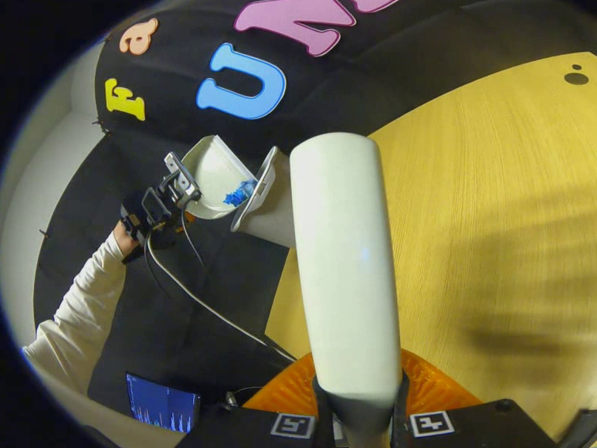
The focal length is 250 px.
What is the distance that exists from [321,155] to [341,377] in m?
0.101

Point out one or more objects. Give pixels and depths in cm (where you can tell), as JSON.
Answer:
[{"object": "dustpan", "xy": [212, 173]}, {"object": "small white broom", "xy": [343, 259], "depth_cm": 8.6}, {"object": "bin", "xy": [266, 213], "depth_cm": 46.0}, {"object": "wooden desktop", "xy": [552, 220], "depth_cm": 16.8}, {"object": "lit screen", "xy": [163, 405]}]

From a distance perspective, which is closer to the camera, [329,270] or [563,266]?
[329,270]

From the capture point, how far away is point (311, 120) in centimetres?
78.6

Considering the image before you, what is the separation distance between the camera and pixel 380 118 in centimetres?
71.0

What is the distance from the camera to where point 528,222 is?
0.652 feet

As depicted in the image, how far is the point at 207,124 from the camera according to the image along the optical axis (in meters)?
0.820

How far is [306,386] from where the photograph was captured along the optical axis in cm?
8.8

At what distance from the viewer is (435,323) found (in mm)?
264

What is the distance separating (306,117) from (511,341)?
85.7 cm

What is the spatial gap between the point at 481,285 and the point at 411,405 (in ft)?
0.799

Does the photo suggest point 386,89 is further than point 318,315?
Yes

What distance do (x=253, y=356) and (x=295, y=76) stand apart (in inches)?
52.47

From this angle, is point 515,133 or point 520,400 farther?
point 515,133

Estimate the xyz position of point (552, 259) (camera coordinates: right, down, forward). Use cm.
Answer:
(26.1, 3.3, 15.3)

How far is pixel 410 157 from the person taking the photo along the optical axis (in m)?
0.499

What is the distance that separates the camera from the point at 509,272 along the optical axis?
20.1 cm

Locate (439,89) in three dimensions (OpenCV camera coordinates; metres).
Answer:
(0.350, -0.438, 0.503)
